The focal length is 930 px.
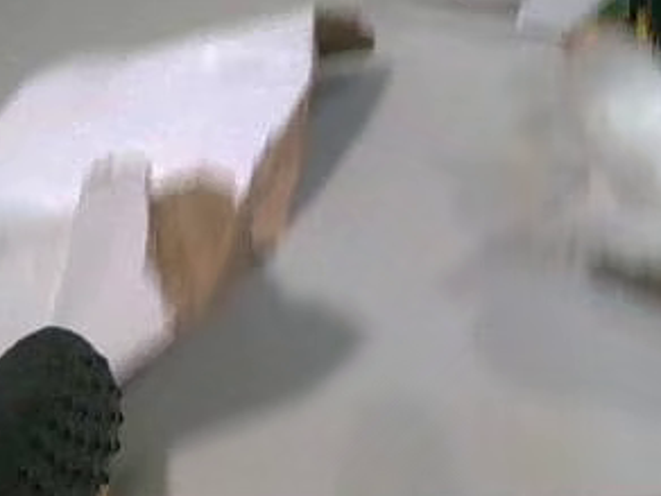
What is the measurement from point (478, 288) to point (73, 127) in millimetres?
144

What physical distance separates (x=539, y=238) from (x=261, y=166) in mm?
76

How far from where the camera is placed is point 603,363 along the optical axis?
0.619ft

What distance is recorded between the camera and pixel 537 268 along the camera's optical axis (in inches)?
8.44

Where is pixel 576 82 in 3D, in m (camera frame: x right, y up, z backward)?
(0.056, 0.037, -0.211)

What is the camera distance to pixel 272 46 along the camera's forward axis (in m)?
0.284

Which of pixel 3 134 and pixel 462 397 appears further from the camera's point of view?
pixel 3 134

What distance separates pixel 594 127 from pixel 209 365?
0.100m

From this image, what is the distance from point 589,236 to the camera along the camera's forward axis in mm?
206

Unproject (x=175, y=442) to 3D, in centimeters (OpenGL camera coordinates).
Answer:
(-3.3, -4.2, -19.4)

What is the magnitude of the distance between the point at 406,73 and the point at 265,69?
0.161 ft

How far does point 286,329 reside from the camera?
215mm

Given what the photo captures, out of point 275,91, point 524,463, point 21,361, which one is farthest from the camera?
point 275,91

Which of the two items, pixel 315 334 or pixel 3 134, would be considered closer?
pixel 315 334

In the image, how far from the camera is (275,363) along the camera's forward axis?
0.207 m

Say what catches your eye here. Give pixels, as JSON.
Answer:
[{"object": "paper", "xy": [157, 159]}]

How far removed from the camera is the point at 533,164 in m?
0.244

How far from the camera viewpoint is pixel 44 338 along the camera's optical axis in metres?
0.092
